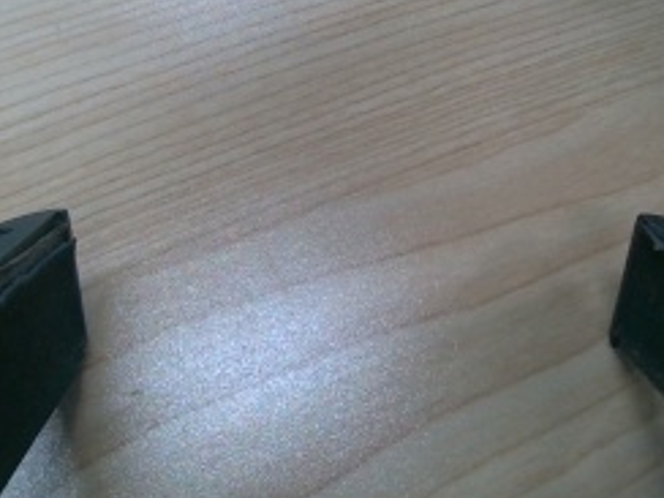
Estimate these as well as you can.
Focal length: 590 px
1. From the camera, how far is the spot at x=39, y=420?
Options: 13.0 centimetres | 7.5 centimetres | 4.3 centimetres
7.5 centimetres
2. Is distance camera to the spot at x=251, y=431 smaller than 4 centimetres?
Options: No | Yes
No
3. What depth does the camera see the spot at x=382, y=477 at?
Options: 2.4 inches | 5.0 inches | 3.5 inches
3.5 inches
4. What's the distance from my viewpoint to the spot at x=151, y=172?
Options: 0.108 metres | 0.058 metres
0.108 metres
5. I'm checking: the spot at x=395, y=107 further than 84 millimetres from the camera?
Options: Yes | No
Yes
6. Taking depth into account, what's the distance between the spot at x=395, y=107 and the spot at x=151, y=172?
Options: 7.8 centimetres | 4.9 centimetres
4.9 centimetres
